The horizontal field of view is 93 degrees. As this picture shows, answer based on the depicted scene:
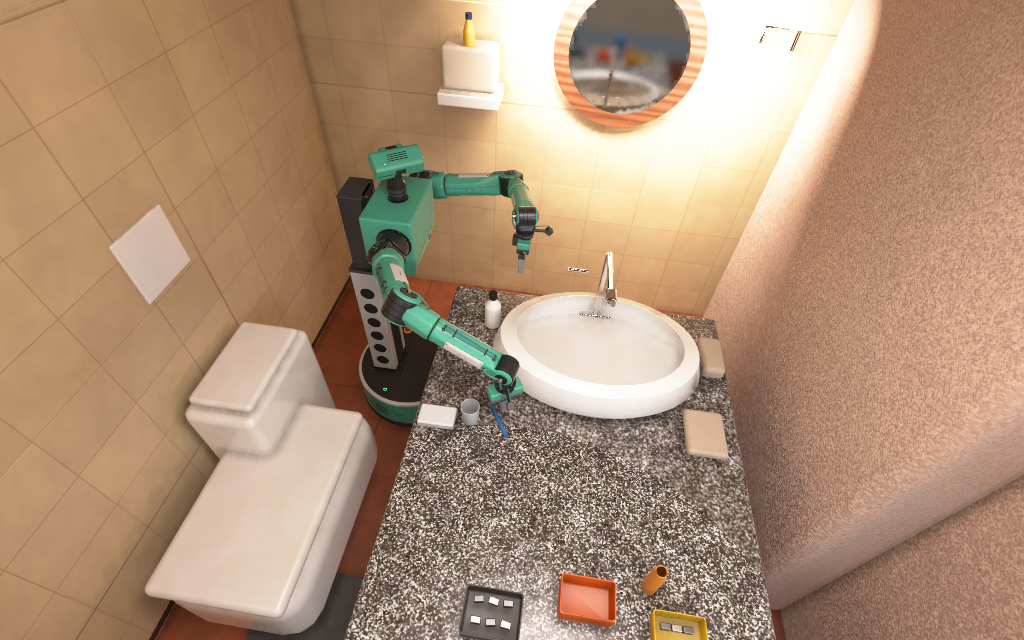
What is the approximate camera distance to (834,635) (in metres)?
1.741

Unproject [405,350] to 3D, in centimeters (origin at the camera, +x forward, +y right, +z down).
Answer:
(272.7, -59.1, 16.9)

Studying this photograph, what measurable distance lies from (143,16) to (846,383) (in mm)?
2494

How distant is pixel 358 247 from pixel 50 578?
4.746 feet

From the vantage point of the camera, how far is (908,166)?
136.9 centimetres

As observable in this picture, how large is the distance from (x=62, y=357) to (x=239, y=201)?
0.957 m

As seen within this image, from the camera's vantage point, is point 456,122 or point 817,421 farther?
point 456,122

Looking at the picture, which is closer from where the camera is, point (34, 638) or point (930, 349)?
point (930, 349)

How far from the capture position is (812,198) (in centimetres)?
186.7

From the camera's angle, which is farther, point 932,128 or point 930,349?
point 932,128

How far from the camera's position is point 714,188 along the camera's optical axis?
2.709 m

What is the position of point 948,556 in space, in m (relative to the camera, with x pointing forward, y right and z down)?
(1.329, 1.180, 0.640)

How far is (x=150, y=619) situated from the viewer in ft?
6.431

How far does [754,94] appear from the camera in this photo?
7.655ft

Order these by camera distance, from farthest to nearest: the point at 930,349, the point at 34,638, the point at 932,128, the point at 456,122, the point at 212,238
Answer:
the point at 456,122 → the point at 212,238 → the point at 34,638 → the point at 932,128 → the point at 930,349

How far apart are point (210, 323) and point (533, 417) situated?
1427mm

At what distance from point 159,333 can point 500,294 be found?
1.317 metres

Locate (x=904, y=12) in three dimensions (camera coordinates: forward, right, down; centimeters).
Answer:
(147.6, 117.9, -92.4)

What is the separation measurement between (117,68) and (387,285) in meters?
1.053

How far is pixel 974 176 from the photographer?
114.5 cm

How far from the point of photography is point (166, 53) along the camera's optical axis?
1.673m

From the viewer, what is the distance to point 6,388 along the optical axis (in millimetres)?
1310

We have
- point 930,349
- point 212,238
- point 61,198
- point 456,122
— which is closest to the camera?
point 930,349
